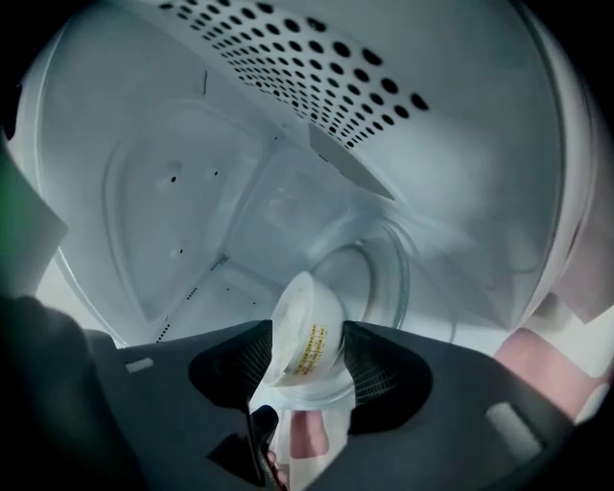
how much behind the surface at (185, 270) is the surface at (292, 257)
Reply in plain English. The surface at (292, 257) is 12.9 cm farther back.
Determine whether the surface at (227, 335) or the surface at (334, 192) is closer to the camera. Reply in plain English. The surface at (227, 335) is nearer.
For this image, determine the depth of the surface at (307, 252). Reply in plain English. Depth: 30.7 cm.
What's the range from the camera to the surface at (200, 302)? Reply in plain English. About 21.7 cm.
